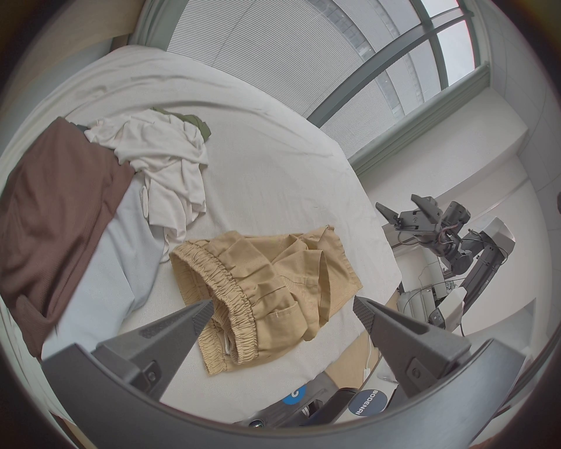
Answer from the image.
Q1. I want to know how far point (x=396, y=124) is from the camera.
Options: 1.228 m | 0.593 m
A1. 1.228 m

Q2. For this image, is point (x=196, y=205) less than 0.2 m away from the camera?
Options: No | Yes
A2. No

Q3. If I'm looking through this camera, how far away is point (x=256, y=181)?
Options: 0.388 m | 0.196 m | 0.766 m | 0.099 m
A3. 0.388 m

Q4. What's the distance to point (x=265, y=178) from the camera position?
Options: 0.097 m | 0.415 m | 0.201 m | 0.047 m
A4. 0.415 m

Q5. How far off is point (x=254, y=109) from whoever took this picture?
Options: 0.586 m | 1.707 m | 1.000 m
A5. 0.586 m

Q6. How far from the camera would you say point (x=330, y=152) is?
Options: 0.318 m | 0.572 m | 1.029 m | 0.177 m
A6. 1.029 m

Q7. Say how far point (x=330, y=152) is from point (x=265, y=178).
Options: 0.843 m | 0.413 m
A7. 0.843 m

